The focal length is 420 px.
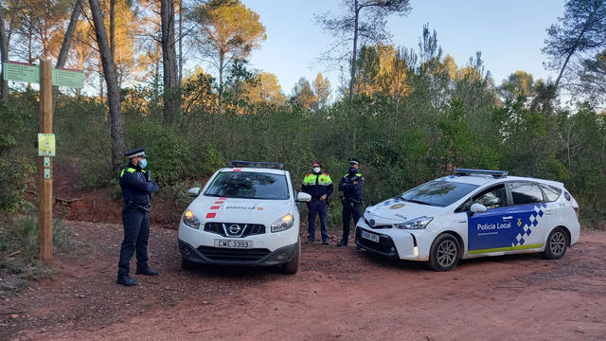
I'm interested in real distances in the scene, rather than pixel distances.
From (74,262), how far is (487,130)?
14.8 meters

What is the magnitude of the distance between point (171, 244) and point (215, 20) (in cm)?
1988

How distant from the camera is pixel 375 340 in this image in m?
4.26

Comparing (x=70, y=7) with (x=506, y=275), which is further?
(x=70, y=7)

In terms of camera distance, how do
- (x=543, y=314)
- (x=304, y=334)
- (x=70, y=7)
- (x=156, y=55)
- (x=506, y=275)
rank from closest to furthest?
(x=304, y=334) → (x=543, y=314) → (x=506, y=275) → (x=70, y=7) → (x=156, y=55)

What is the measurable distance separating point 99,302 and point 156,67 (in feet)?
94.2

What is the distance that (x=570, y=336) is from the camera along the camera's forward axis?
452 centimetres

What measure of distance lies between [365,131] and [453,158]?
3.90m

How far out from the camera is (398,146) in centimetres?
1500

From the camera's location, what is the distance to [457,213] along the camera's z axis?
7.32m

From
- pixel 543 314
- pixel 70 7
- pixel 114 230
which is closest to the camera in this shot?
pixel 543 314

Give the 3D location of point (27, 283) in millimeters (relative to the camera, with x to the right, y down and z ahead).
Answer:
(-3497, 1438, 5367)

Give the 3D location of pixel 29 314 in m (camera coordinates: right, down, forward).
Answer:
(-3.00, 1.58, 4.64)

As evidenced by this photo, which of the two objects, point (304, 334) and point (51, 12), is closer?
point (304, 334)

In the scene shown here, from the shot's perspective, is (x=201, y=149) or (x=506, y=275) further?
(x=201, y=149)

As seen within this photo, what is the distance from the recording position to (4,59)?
62.7ft

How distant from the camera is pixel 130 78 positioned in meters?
32.0

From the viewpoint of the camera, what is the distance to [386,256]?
288 inches

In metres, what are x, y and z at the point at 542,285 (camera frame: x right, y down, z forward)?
(3.69, 1.78, 6.52)

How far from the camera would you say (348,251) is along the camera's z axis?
855 cm

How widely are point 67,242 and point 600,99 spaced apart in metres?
27.6

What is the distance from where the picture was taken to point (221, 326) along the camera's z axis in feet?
14.8

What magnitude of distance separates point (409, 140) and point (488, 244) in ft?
21.7
